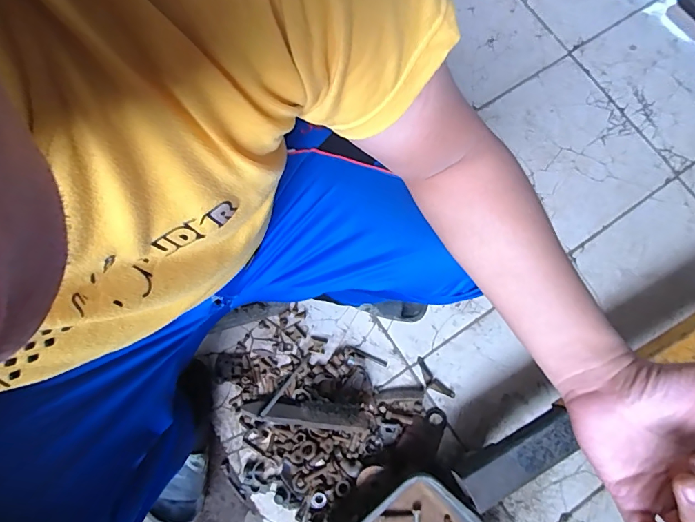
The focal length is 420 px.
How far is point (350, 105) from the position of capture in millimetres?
269

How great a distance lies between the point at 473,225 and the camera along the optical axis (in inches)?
14.92

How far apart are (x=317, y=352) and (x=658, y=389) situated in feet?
2.115

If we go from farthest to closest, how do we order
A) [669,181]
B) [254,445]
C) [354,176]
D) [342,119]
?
[669,181] > [254,445] > [354,176] > [342,119]

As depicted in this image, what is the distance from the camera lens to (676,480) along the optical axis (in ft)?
0.912

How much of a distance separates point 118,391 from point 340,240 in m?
0.290

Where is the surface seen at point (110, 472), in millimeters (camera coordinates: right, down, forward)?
(-246, 219, 435)

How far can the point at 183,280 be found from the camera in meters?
0.345

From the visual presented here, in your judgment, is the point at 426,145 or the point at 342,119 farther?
the point at 426,145

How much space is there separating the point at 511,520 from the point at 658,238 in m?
0.691

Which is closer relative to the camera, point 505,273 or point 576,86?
point 505,273

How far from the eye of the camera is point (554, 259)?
36.4 cm

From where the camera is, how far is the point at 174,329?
1.616 ft

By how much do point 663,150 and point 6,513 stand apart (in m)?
1.325

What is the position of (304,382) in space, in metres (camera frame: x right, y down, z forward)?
(-0.087, 0.245, 0.846)

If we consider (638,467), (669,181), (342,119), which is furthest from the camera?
(669,181)

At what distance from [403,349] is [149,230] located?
0.700 meters

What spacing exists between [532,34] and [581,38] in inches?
4.82

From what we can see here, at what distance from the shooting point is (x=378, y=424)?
839mm

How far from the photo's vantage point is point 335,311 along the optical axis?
2.964ft

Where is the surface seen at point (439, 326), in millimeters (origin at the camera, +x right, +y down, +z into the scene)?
(198, 141, 901)

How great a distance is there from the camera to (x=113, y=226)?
0.240 m
